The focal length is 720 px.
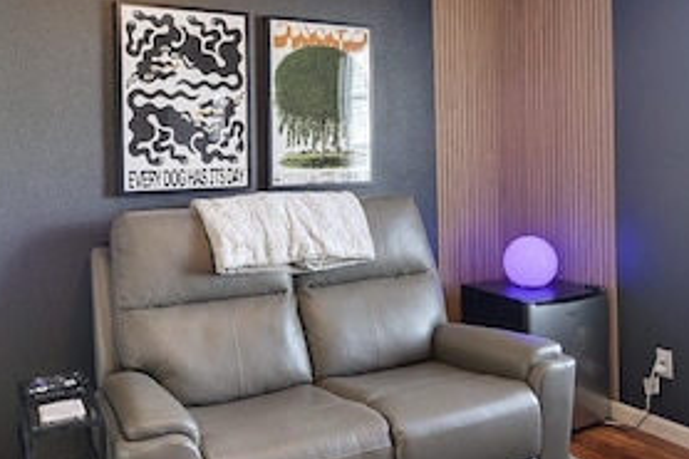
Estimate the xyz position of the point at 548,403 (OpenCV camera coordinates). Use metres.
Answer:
(0.69, 0.57, 2.45)

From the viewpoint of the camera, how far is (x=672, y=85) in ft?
10.1

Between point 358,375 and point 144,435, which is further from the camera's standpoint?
point 358,375

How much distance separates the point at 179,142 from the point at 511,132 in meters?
1.85

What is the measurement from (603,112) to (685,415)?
1.40 metres

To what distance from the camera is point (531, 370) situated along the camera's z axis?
8.12 feet

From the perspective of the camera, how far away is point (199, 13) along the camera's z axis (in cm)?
290

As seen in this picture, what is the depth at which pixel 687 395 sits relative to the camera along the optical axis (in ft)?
10.4

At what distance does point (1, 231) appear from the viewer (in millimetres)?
2633

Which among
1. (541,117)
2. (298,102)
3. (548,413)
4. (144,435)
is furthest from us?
(541,117)

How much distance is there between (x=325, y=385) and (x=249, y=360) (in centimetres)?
29

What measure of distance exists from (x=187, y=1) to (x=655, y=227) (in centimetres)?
226

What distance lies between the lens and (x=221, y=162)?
9.87 ft

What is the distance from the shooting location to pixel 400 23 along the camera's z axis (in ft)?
11.3

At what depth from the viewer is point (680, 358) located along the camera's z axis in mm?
3172

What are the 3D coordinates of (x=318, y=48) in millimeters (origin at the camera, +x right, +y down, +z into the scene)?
(-113, -824, 3193)

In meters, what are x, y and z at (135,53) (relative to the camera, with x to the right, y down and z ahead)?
(-0.81, -0.69, 2.78)

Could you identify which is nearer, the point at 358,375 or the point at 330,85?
the point at 358,375

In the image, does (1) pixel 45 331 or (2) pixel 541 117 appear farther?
(2) pixel 541 117

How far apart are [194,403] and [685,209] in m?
2.17

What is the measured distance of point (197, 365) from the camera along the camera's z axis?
245cm

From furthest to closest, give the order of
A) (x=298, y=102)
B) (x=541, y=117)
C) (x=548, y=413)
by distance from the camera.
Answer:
(x=541, y=117), (x=298, y=102), (x=548, y=413)

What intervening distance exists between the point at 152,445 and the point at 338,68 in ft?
6.35
